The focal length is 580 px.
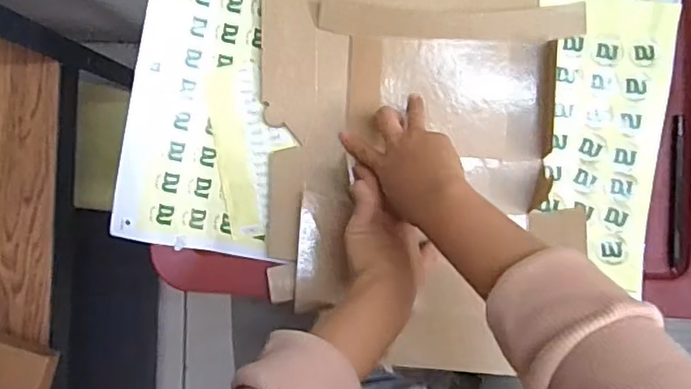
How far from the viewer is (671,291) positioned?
1.775 feet

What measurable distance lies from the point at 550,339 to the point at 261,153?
0.322 metres

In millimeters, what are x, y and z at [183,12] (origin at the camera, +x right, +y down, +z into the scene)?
(-155, -173, 529)

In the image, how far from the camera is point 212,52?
0.540 m

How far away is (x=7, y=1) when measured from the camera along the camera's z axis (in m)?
0.789

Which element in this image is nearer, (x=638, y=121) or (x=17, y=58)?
(x=638, y=121)

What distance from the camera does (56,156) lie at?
2.426ft

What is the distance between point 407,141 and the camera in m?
0.459

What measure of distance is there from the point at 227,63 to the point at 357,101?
13.0 cm

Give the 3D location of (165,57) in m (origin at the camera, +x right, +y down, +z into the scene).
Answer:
(-0.170, -0.130, 0.529)

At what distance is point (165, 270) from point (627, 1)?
495 millimetres

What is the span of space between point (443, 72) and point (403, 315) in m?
0.231

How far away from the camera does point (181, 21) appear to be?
1.737 feet

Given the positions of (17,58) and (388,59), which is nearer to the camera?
(388,59)

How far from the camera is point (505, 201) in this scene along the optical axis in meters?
0.534

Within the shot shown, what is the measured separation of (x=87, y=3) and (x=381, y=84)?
2.006 feet

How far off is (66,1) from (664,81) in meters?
0.826

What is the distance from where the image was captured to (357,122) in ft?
1.768

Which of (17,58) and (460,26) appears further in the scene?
(17,58)

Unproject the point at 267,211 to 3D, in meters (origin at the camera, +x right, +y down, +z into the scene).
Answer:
(-0.076, 0.015, 0.550)

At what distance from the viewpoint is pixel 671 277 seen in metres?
0.540
